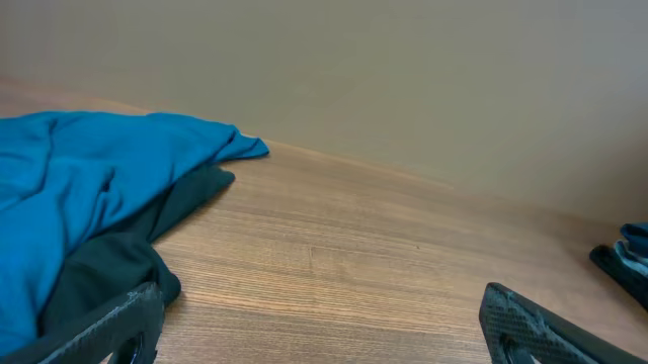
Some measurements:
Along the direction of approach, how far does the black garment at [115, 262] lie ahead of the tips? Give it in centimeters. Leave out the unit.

12.5

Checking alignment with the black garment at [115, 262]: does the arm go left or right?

left

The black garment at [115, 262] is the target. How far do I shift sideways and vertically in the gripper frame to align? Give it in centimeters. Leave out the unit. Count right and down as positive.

[-15.9, 9.2]

